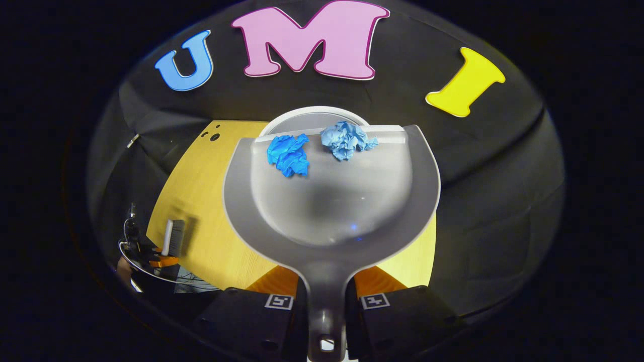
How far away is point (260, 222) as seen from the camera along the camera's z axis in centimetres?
14.9

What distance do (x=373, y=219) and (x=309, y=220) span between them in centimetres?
6.1

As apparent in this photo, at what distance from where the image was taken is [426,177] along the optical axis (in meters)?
0.128

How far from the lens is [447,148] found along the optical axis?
446 mm

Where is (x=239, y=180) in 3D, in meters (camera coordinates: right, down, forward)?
(-0.090, -0.006, 0.158)

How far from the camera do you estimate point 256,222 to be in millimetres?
144

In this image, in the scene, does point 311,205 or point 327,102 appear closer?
point 311,205

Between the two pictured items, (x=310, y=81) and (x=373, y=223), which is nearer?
(x=373, y=223)

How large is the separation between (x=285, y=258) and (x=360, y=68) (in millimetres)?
424

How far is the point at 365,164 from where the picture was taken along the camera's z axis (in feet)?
0.530

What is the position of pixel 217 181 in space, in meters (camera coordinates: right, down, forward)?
(-0.402, -0.014, 0.520)

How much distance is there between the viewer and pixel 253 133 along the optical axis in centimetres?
63.1

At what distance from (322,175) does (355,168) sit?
3.5 centimetres

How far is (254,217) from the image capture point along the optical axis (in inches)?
5.84

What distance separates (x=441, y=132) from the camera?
0.391 m

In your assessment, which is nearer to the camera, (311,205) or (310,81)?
(311,205)

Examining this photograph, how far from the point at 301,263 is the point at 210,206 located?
20.30 inches

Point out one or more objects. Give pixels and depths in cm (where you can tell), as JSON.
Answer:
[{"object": "bin", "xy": [282, 124]}, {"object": "dustpan", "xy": [332, 201], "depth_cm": 15.8}]
